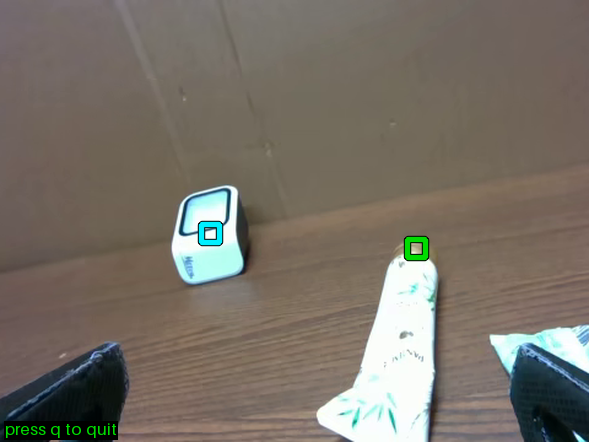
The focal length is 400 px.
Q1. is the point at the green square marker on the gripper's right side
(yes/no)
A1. Yes

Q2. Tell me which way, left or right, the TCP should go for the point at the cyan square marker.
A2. left

